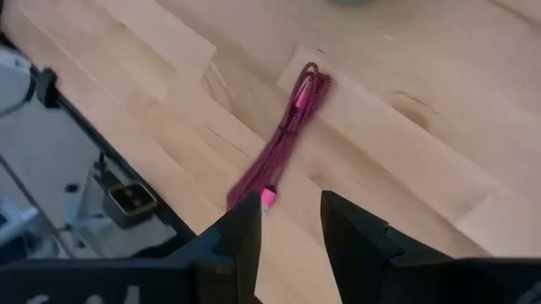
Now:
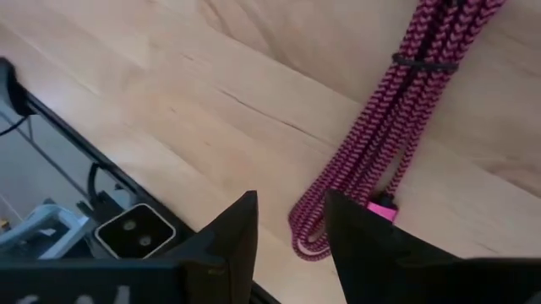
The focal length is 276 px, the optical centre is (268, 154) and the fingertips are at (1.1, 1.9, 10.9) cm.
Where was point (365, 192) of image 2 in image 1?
[263, 184]
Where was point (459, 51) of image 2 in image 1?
[298, 128]
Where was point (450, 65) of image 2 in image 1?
[295, 133]
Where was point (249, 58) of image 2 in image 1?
[221, 111]
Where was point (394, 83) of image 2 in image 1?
[276, 137]
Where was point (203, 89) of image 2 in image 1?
[194, 120]
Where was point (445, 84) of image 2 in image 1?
[294, 140]
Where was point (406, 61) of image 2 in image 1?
[280, 128]
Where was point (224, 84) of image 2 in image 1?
[205, 120]
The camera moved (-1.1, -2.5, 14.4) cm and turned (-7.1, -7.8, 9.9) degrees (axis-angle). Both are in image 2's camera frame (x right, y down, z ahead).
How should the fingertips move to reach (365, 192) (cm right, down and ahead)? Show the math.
In image 1: (263, 184)
Lens distortion: small
Without the rotation = (263, 184) rotated by (7.1, 7.8, -9.9) degrees = (303, 147)
Shift in x = 303 - 365 = -62 px
Pixels from centre = 303 - 268 = 35 px
Depth = (focal length * move right - pixels from centre * move ahead) / shift = (276 * (-1.1) - 35 * 14.4) / (-62) = (-303.6 - 504) / (-62) = -807.6 / (-62) = 13.0 cm
Right of the camera = (x - centre x) * depth / focal length = (365 - 268) * 13.0 / 276 = 4.6 cm
Down from the camera = (y - centre y) * depth / focal length = (192 - 154) * 13.0 / 276 = 1.8 cm
Offset = (right, down, depth) - fingertips = (4.6, 1.8, 13.0) - (1.1, 1.9, 10.9) = (3.5, -0.1, 2.1) cm
If I closed now, would that point be between the fingertips? no
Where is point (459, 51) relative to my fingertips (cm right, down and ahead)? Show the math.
In image 1: (298, 128)
Lens distortion: small
Without the rotation = (298, 128) rotated by (7.1, 7.8, -9.9) degrees = (330, 84)
Shift in x = 330 - 459 = -129 px
Pixels from centre = 330 - 268 = 62 px
Depth = (focal length * move right - pixels from centre * move ahead) / shift = (276 * (-1.1) - 62 * 14.4) / (-129) = (-303.6 - 892.8) / (-129) = -1196.4 / (-129) = 9.3 cm
Right of the camera = (x - centre x) * depth / focal length = (459 - 268) * 9.3 / 276 = 6.4 cm
Down from the camera = (y - centre y) * depth / focal length = (51 - 154) * 9.3 / 276 = -3.5 cm
Offset = (right, down, depth) - fingertips = (6.4, -3.5, 9.3) - (1.1, 1.9, 10.9) = (5.3, -5.4, -1.6) cm
If I closed now, would that point be between the fingertips? no
